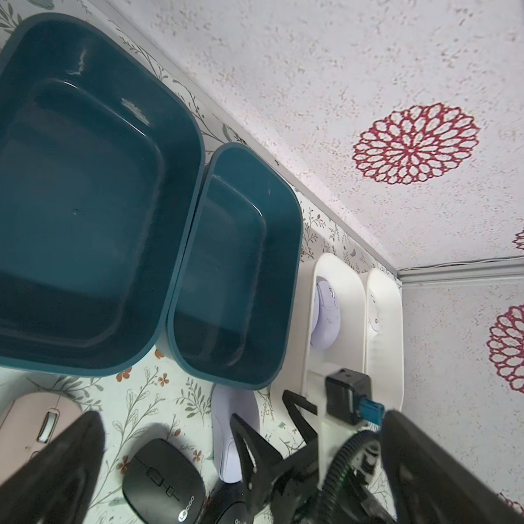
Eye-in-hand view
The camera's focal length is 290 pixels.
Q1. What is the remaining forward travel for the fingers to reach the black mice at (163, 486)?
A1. about 9.1 centimeters

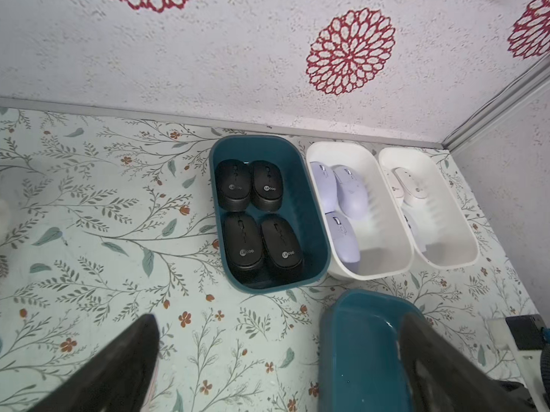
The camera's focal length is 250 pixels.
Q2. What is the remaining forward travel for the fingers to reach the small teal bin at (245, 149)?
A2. about 37.3 centimeters

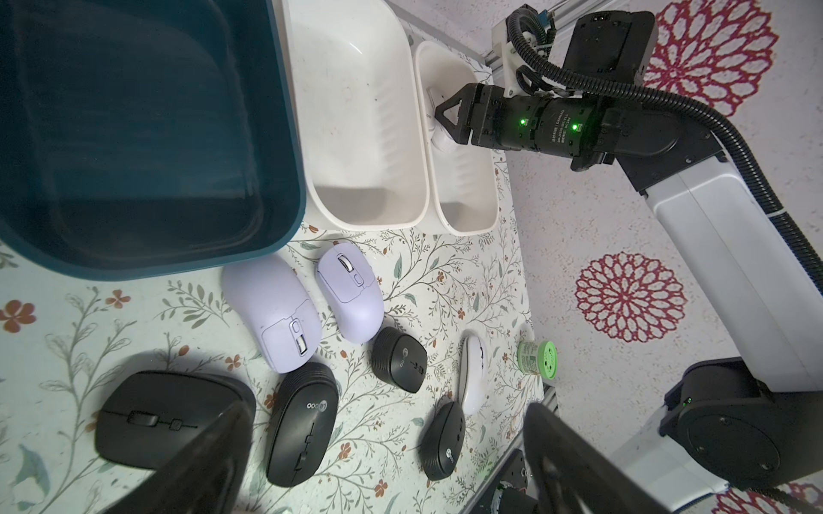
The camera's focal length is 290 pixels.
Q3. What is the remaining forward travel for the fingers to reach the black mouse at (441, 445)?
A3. about 16.6 centimeters

